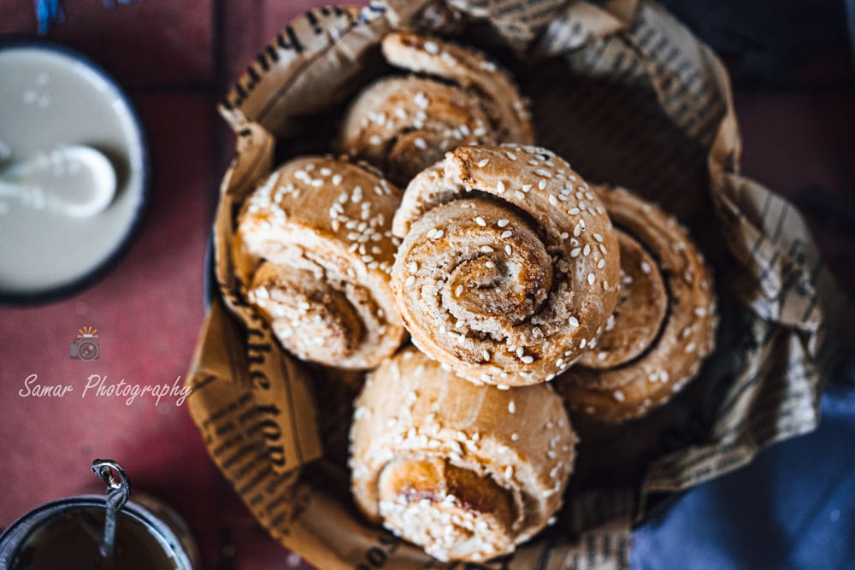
> Which has the lower depth value, pixel column 836, row 56 or the spiral bread roll at column 504, row 264?
the spiral bread roll at column 504, row 264
> Quick one: depth of pixel column 682, row 310? No need to be exact.
approx. 38 centimetres
> distance from pixel column 682, row 310 to the spiral bread roll at column 504, row 264? No need to be exact.
approx. 9 centimetres
> Let me know the depth of pixel column 782, row 299. No need to be exact.
approx. 39 centimetres
> How far away does pixel column 139, row 368 sit from the point where this was shot? No need to be exact.
approx. 43 centimetres
